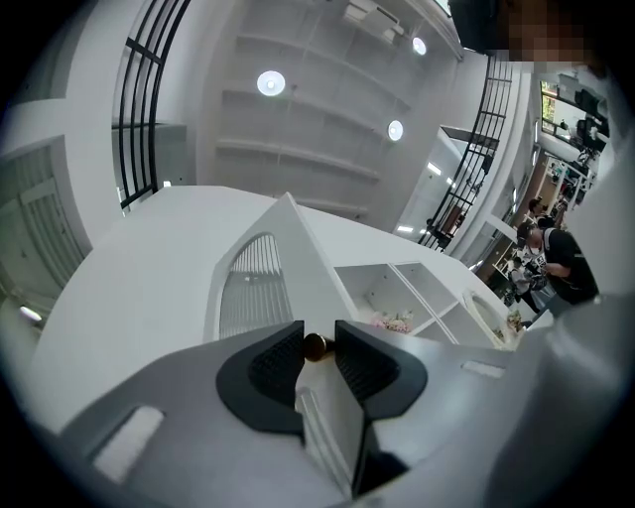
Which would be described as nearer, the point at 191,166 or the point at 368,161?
the point at 191,166

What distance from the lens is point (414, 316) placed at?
509 millimetres

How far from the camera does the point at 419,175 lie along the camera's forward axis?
3.983 m

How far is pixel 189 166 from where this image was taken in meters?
2.129

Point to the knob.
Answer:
[315, 346]

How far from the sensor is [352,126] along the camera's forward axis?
323.9 centimetres

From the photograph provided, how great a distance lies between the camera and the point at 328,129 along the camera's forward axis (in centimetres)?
321.6

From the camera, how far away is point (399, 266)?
681 millimetres

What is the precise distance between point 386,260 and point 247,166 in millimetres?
3857

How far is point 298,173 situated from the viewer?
12.277ft

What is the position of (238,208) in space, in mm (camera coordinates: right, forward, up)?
(-715, 1211, 379)

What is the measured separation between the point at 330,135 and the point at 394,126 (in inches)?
65.15

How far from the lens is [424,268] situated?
73.7 cm

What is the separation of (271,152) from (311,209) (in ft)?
9.197

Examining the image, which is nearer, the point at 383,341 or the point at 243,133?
the point at 383,341

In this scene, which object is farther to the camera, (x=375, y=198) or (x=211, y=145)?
(x=375, y=198)

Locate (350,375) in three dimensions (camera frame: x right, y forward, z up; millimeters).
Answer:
(22, 84, -85)

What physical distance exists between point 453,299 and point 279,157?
4.191 meters
